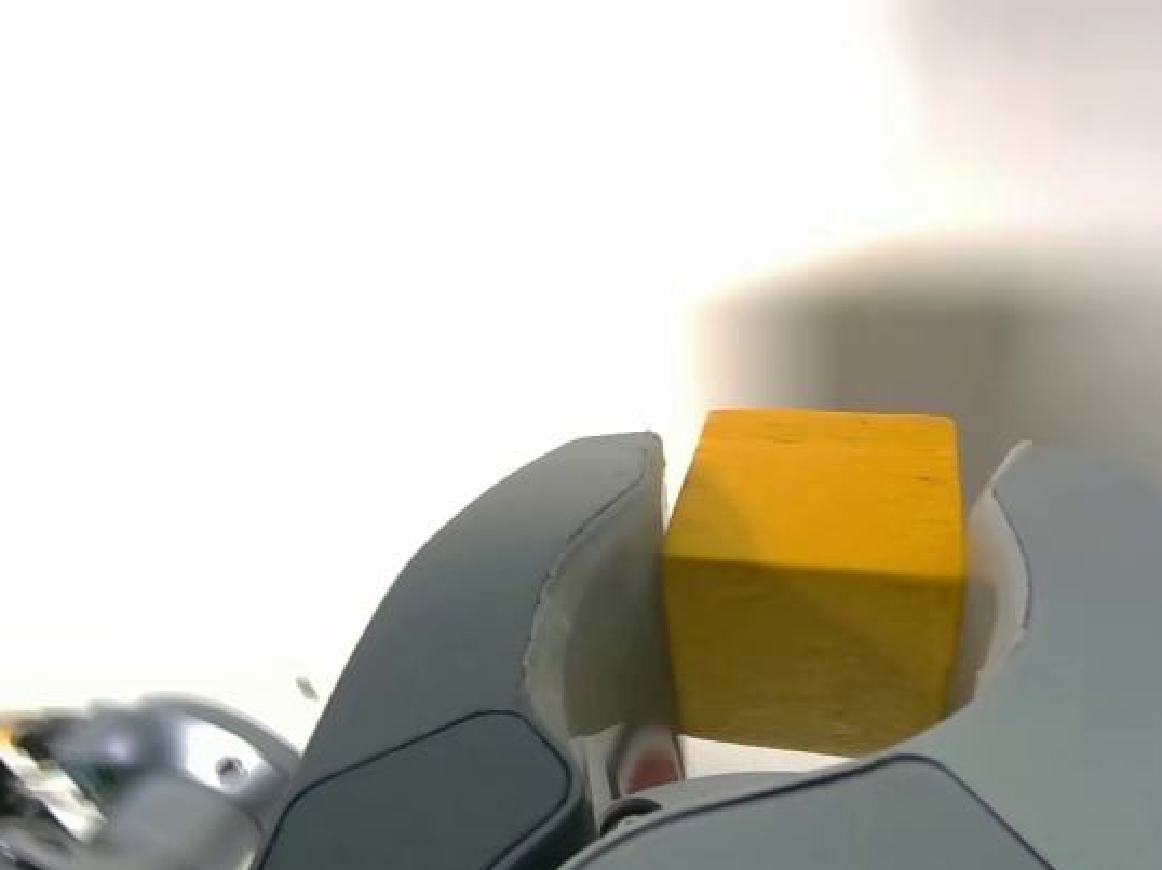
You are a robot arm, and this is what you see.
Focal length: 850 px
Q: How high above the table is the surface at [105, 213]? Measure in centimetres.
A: 0.0
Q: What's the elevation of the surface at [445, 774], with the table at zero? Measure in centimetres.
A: 15.6
